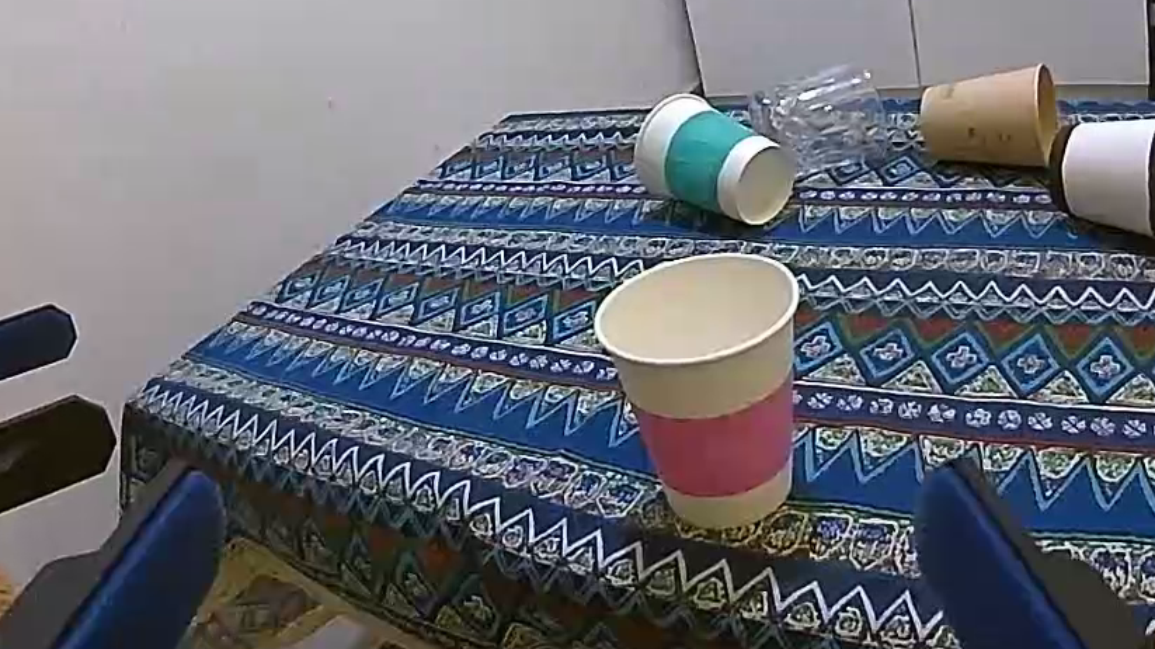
If a robot that mixes up left and right were told to grab the one on the right in this view, which of the brown cup at pixel 990,117 or the pink-banded paper cup at pixel 685,377 would it grab? the pink-banded paper cup
A bar sliding in from the left side of the image would reach which one last, the pink-banded paper cup at pixel 685,377 or the brown cup at pixel 990,117? the brown cup
Imagine walking toward the camera from a point far beyond both objects along its line of sight. Which would you reach second, the pink-banded paper cup at pixel 685,377 or the brown cup at pixel 990,117? the pink-banded paper cup
Using screen coordinates where y increases downward, is the dy needed to move a cursor from the brown cup at pixel 990,117 to the pink-banded paper cup at pixel 685,377 negative or positive? positive
If pixels are streamed from the bottom row upward, does the pink-banded paper cup at pixel 685,377 arrive after the brown cup at pixel 990,117? no
